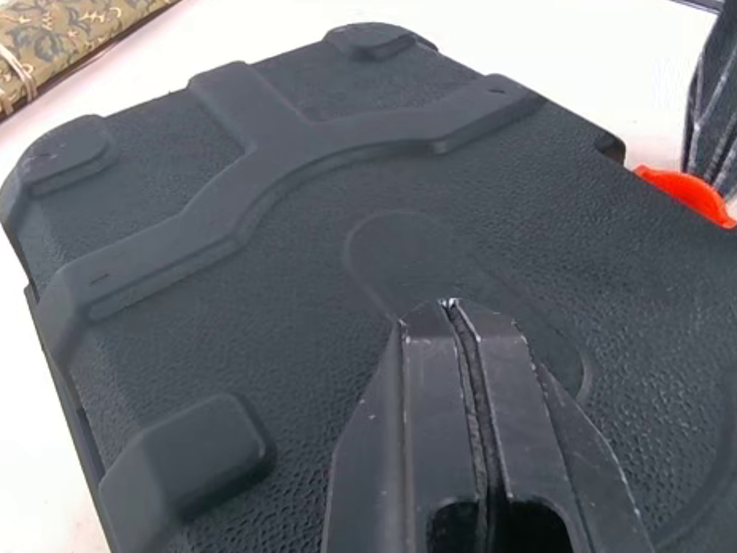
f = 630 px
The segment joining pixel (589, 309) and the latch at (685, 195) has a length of 5.0 centimetres.
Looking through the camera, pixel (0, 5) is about 30.7 centimetres away.
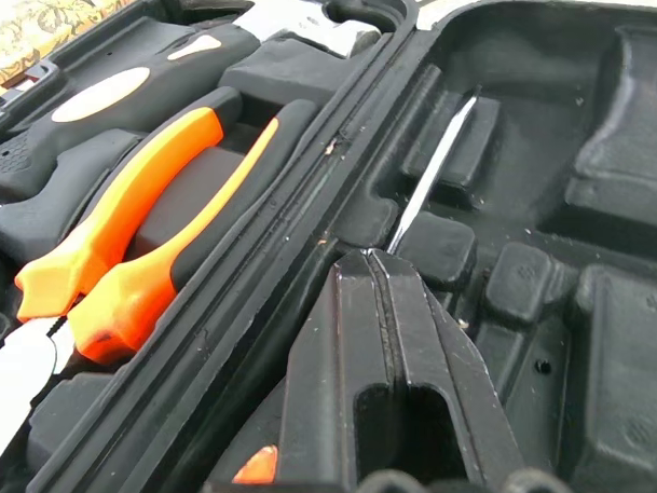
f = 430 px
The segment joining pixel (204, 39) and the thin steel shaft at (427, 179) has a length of 11.5 centimetres.
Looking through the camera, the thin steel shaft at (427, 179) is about 13.0 centimetres away.
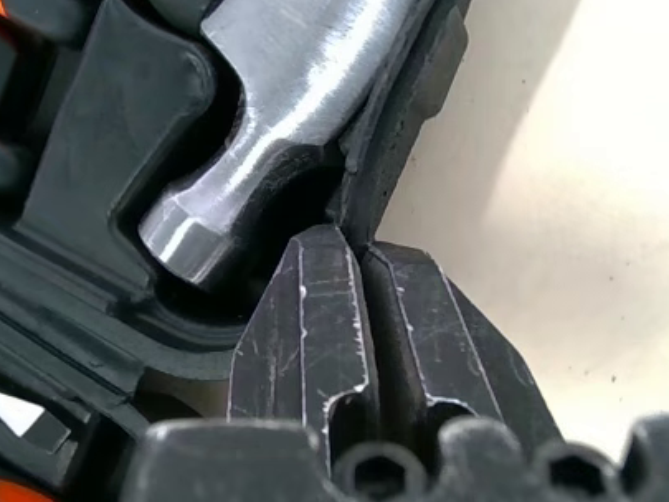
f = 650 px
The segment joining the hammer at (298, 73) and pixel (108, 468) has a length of 8.9 centimetres.
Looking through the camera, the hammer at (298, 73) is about 11.1 centimetres away.
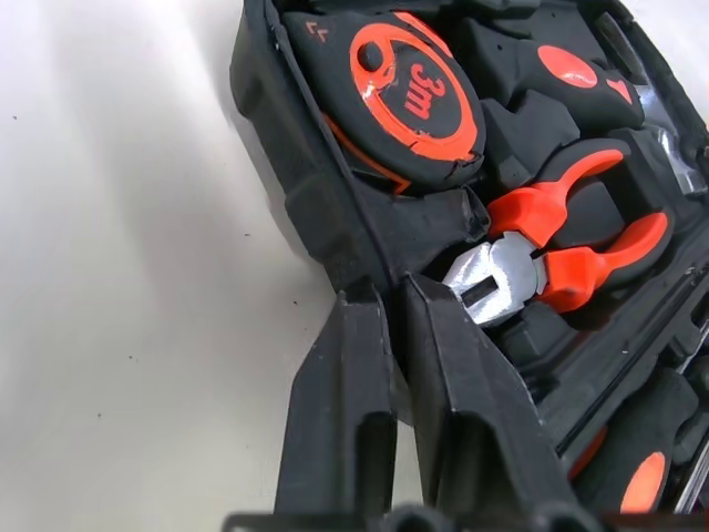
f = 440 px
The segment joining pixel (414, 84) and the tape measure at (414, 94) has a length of 0.3 centimetres.
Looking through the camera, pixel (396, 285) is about 9.7 centimetres away.
